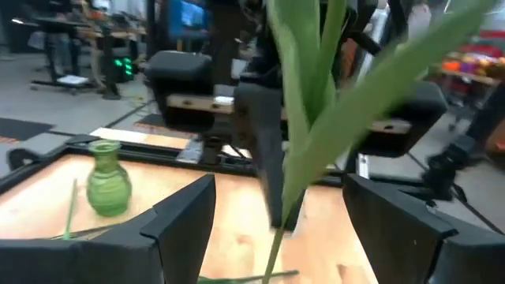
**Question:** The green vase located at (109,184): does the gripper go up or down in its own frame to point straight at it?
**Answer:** down

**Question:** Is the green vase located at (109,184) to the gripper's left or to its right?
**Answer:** left

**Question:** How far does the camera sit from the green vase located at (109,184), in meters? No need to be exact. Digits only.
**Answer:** 0.44

